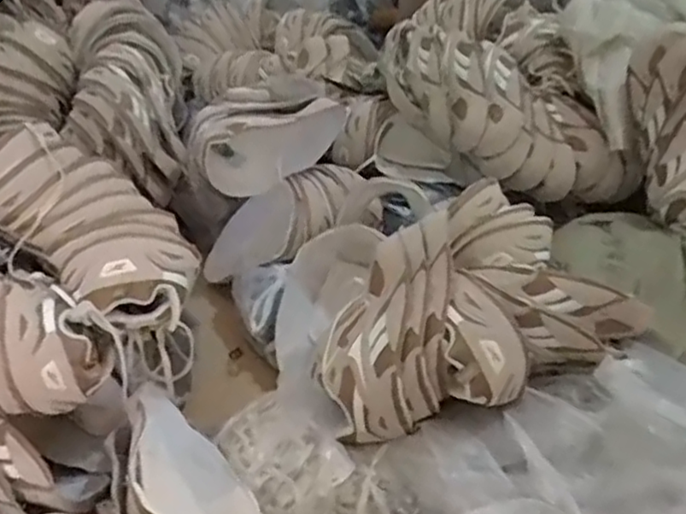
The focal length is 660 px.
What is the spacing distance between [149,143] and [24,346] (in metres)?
0.504

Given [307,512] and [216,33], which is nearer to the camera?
[307,512]

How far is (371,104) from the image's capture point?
113.3 centimetres

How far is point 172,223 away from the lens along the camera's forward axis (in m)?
0.859

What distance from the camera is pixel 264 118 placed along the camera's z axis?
3.373 ft

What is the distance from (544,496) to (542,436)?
75mm

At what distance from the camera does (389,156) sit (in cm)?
127.9

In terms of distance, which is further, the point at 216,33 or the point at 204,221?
the point at 216,33

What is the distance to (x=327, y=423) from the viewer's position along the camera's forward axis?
836mm

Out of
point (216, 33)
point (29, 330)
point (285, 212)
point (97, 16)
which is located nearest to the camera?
point (29, 330)

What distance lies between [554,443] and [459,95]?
0.601m

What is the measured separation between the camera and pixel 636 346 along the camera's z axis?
0.826 metres

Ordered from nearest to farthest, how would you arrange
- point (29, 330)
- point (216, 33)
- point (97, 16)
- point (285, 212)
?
point (29, 330), point (285, 212), point (97, 16), point (216, 33)

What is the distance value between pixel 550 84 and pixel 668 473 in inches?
28.73

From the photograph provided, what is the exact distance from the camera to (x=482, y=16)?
1.255m

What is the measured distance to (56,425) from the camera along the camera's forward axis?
34.67 inches

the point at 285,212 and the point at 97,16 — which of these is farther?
the point at 97,16

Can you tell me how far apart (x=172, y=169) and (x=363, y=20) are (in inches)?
29.13

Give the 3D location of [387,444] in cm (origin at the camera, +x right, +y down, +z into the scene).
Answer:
(5.5, 23.0, 81.4)

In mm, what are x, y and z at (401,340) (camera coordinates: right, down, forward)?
(70, 99, 783)

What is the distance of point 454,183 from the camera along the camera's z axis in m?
1.181

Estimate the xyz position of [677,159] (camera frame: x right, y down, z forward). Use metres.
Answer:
(0.511, -0.149, 0.989)

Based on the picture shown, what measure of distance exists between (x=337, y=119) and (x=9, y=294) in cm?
54.0
